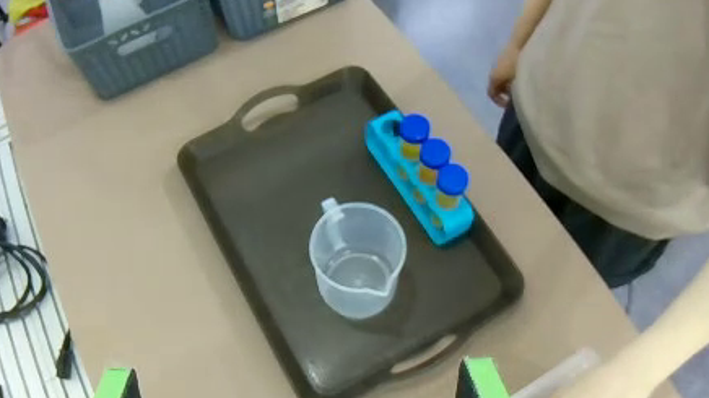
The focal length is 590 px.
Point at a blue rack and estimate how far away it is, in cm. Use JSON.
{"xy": [443, 223], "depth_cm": 64.8}
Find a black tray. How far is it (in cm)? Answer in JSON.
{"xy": [262, 181], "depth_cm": 75.7}
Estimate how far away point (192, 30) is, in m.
0.817
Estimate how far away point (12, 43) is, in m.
0.956
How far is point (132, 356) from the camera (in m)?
0.671
